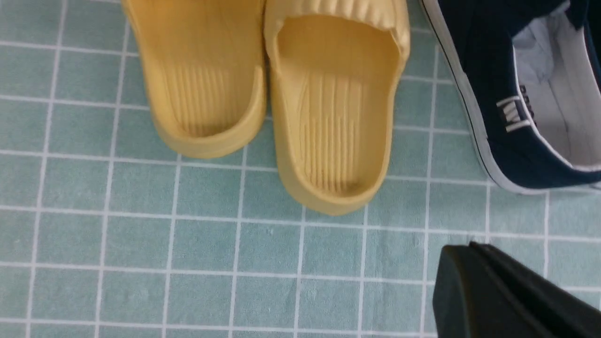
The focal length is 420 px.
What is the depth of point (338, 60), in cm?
31.5
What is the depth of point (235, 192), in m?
0.319
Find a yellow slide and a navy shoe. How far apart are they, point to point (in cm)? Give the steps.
Yellow slide: pixel (336, 40), depth ~ 31.6 cm
Navy shoe: pixel (554, 126), depth ~ 31.9 cm
Difference in the image plane ~ 17.5 cm
Depth difference = 31.9 - 31.6 = 0.3 cm
Total distance = sqrt(difference in the image plane**2 + depth difference**2) = sqrt(17.5**2 + 0.3**2) = 17.5 cm
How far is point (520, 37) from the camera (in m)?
0.307
